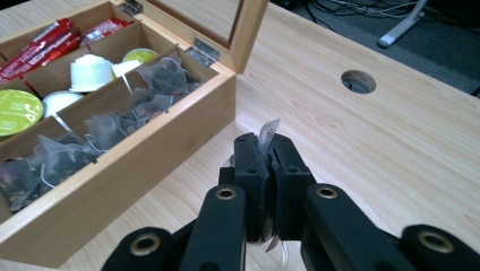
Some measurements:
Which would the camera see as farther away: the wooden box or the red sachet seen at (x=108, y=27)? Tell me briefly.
It would be the red sachet.
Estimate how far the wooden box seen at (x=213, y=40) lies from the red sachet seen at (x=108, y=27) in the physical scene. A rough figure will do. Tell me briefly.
~16 cm
